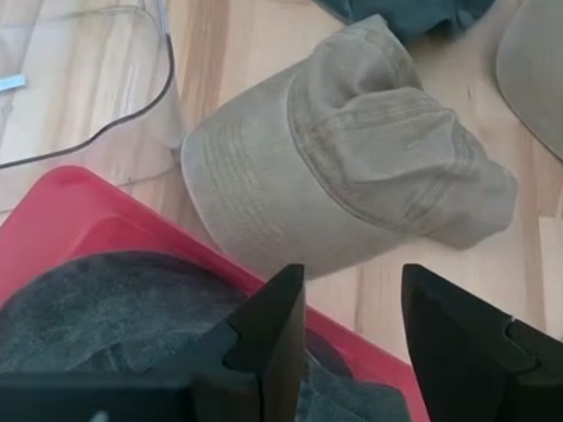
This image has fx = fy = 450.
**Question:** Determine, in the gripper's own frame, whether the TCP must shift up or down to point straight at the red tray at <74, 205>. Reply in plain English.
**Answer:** To aim directly at the red tray at <74, 205>, the end effector must shift, in its own frame, down.

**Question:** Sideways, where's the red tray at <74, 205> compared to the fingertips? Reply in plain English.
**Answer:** The side offset from the fingertips to the red tray at <74, 205> works out to 17.4 cm to the left.

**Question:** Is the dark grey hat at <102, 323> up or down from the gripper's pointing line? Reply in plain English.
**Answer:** To aim directly at the dark grey hat at <102, 323>, the end effector must shift, in its own frame, down.

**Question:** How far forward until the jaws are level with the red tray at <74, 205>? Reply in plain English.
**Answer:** The red tray at <74, 205> lies ahead of the gripper tips, along the gripper axis, by 19.0 cm.

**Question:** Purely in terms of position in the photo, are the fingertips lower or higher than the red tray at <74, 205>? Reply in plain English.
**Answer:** In the photo, the fingertips appear lower than the red tray at <74, 205>.

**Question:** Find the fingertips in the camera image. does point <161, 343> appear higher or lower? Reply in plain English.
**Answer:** In the camera image, point <161, 343> appears lower than the fingertips.

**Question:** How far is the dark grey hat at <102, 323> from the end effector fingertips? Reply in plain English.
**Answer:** The dark grey hat at <102, 323> is located 19.3 cm from the end effector's fingertips.

